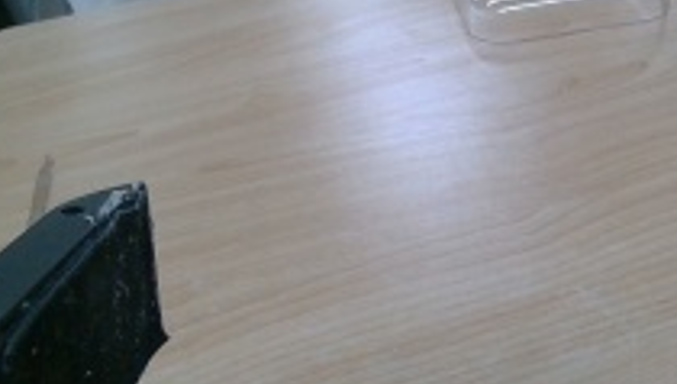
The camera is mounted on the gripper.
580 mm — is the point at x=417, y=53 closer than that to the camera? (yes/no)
Yes.
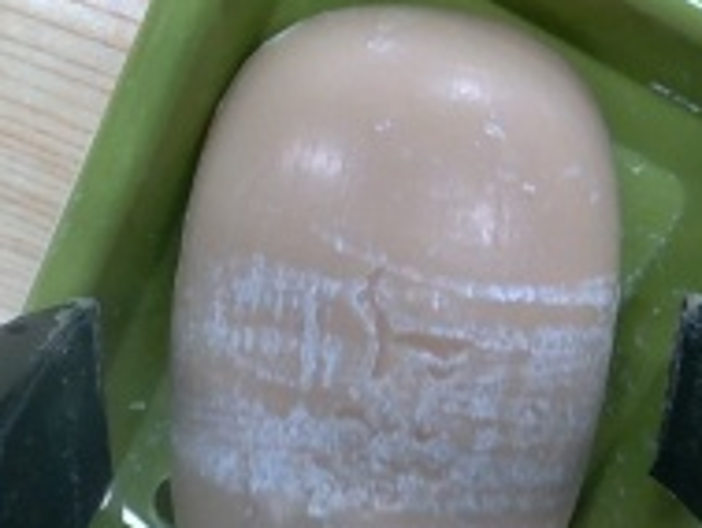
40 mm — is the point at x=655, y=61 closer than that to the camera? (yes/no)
No.
